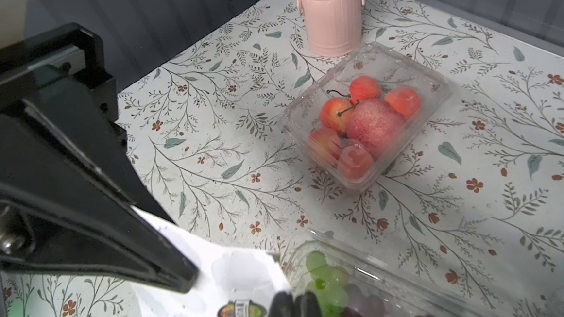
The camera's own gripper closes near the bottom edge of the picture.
To get my fingers lined up with the pink pen cup, which way and how far do I move sideways?
A) left: 41 millimetres B) right: 41 millimetres
B
After a 200 millimetres push forward along its pointing axis, is the end effector still shy of the pink pen cup?
A) No B) Yes
B
Robot, is the red-fruit box @ (357, 117) under 500 millimetres from your finger tips?
A) Yes B) No
A
